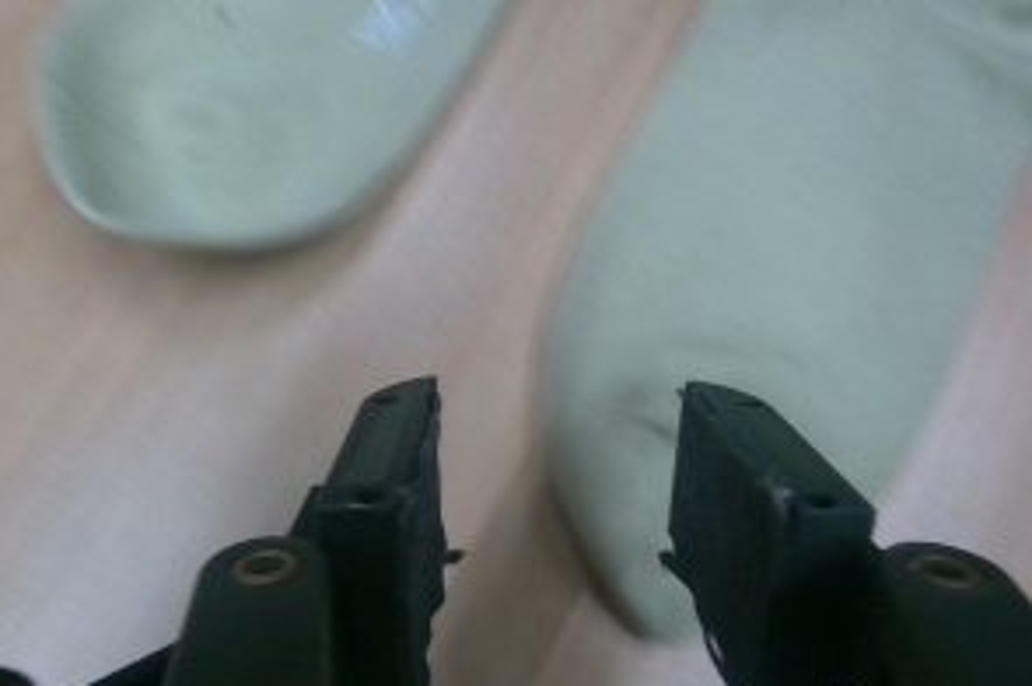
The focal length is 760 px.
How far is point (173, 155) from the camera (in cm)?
16.0
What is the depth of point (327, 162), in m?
0.160
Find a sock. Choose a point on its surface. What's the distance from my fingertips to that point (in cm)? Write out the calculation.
Where the fingertips would meet: at (554, 471), depth ≈ 11.4 cm
Sock: at (795, 222), depth ≈ 15.5 cm
Forward = object depth - fingertip depth = 15.5 - 11.4 = 4.1 cm
Right of the fingertips ≈ 5.3 cm
Down from the fingertips ≈ -4.8 cm
Distance = sqrt(forward^2 + right^2 + down^2) = sqrt(4.1^2 + 5.3^2 + (-4.8)^2) = 8.2 cm
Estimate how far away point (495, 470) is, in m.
0.144
